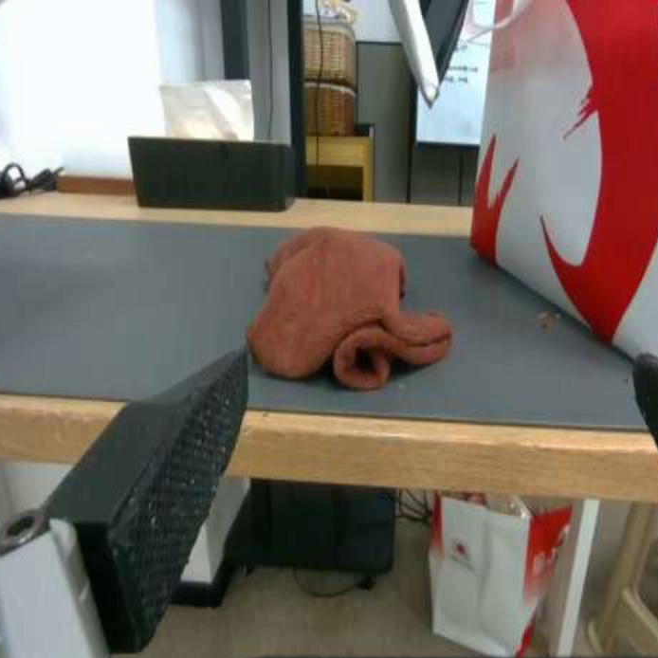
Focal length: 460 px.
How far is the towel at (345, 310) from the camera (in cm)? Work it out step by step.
Real size ≈ 11.2 cm
Edges: (268, 294), (452, 333)
Apparent size = sqrt((452 - 268)^2 + (333 - 294)^2) = 188 px
Depth = focal length * real size / apparent size = 460 * 11.2 / 188 = 27.4 cm
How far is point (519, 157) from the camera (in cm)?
40.7
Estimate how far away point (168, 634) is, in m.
1.061
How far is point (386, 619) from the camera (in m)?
1.093
